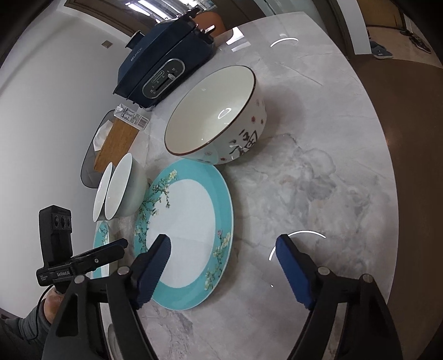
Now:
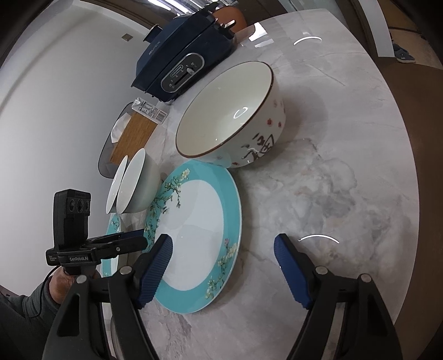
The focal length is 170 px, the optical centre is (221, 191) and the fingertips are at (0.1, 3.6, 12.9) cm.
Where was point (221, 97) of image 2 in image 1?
[205, 99]
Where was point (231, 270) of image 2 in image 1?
[227, 259]
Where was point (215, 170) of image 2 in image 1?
[203, 167]
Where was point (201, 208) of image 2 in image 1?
[191, 205]
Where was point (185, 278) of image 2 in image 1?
[181, 274]
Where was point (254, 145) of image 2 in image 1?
[240, 141]
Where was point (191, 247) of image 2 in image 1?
[185, 243]
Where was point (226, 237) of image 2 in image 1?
[219, 229]
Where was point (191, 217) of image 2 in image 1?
[182, 215]
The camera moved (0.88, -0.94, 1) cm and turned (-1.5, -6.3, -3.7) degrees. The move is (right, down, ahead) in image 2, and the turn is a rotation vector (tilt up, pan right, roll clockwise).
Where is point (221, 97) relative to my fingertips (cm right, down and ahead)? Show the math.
In image 1: (205, 99)
Lens distortion: too large to triangulate
Estimated depth ≈ 17.3 cm
Right of the camera ≈ -0.1 cm
Down from the camera ≈ -10.8 cm
Offset = (right, down, depth) - fingertips = (-0.1, -10.8, 17.3) - (0.1, 3.6, 12.9) = (-0.2, -14.4, 4.4) cm
Between the fingers? no
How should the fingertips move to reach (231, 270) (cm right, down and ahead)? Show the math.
In image 1: (227, 259)
Lens distortion: too large to triangulate
Estimated depth ≈ 12.5 cm
Right of the camera ≈ 0.7 cm
Down from the camera ≈ 6.2 cm
Offset = (right, down, depth) - fingertips = (0.7, 6.2, 12.5) - (0.1, 3.6, 12.9) = (0.6, 2.6, -0.4) cm
Between the fingers? no
